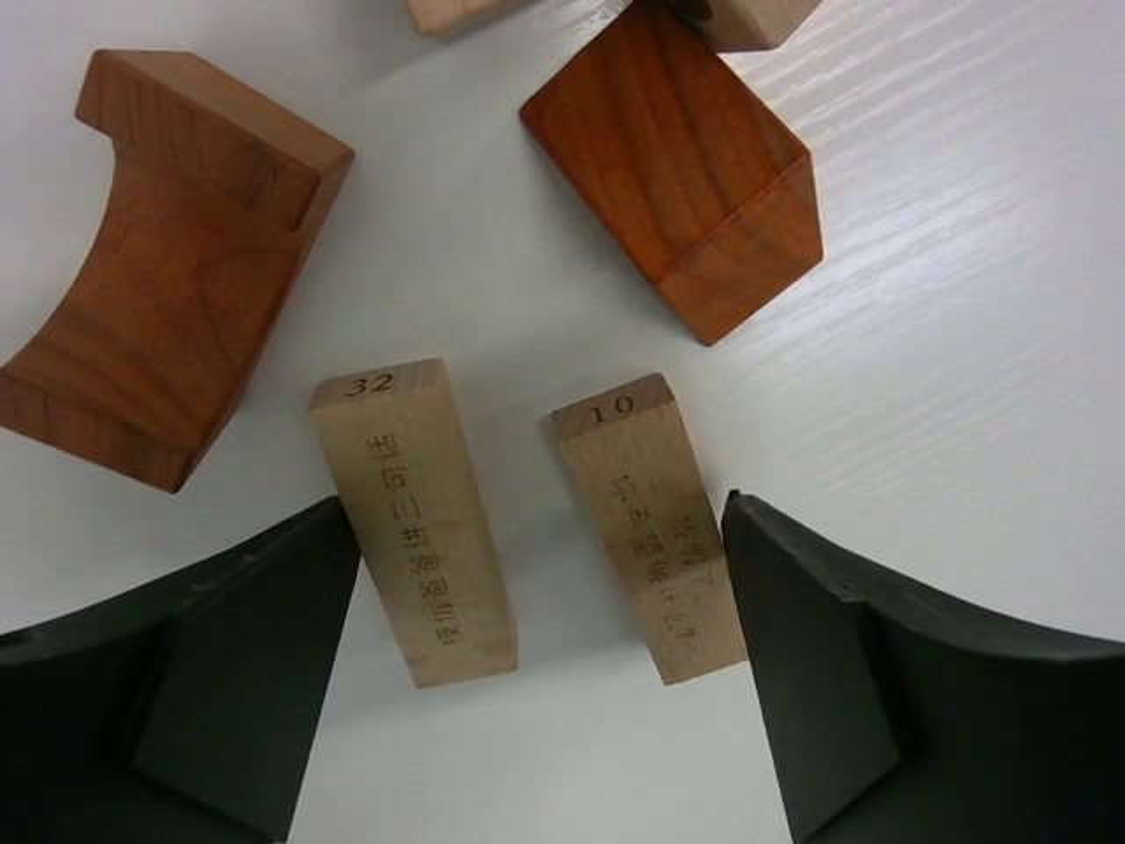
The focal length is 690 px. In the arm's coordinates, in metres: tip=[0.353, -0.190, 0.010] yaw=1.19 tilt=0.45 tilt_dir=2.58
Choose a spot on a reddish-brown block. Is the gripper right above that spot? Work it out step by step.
Reddish-brown block: at (677, 176)
Going straight down, the gripper lands at: (536, 496)
Error right in the picture ≈ 0.022 m
Error up in the picture ≈ 0.069 m
Picture right, in the arm's axes = (cos(yaw), sin(yaw)) = (cos(1.19), sin(1.19)) = (0.372, 0.928)
Picture up, in the arm's axes = (-sin(yaw), cos(yaw)) = (-0.928, 0.372)
Move = error right · picture right + error up · picture up = 0.022 · (0.372, 0.928) + 0.069 · (-0.928, 0.372) = (-0.056, 0.046) m
Goal = tip + move = (0.353, -0.190) + (-0.056, 0.046) = (0.297, -0.144) m
Length of the move = √((-0.056)² + 0.046²) = 0.072 m
Lined up (within 0.02 m)? 0.072 ≥ 0.02, so no
